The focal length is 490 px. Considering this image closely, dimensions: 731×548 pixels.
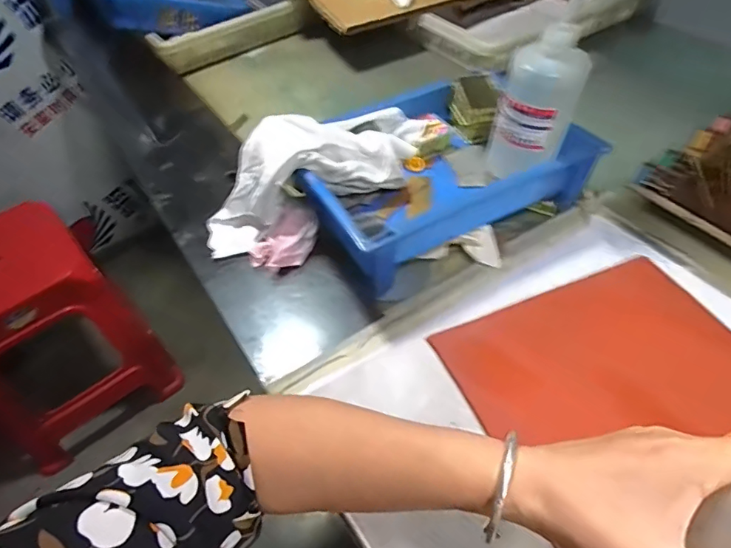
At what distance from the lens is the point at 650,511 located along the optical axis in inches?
8.73

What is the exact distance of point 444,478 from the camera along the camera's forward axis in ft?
0.830

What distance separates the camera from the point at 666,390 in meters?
0.445

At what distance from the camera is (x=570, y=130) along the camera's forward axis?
1.798 ft

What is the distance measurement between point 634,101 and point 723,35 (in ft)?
2.099

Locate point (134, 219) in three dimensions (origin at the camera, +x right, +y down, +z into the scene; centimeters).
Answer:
(-79.3, -18.7, 161.5)

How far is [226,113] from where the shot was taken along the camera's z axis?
2.641 feet

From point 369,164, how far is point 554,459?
1.267ft

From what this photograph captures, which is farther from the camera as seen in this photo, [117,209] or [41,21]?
[117,209]

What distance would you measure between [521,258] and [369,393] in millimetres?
237

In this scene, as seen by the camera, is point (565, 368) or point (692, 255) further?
point (692, 255)

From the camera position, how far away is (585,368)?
0.460 meters

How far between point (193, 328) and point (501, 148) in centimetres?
163.4

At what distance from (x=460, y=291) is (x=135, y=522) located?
0.387 m

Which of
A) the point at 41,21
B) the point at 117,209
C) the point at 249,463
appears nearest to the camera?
the point at 249,463

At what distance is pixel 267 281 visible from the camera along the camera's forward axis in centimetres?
54.3

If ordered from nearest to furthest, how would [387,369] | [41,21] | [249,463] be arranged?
1. [249,463]
2. [387,369]
3. [41,21]

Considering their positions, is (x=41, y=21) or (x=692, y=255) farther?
(x=41, y=21)

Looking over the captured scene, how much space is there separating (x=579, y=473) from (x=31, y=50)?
4.954 feet

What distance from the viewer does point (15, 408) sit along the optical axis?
142.3 centimetres

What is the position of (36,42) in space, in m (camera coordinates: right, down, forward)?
(-0.857, -0.605, 1.203)

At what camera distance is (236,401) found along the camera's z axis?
0.313 meters

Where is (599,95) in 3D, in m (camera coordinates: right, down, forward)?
(0.418, -0.322, 0.926)
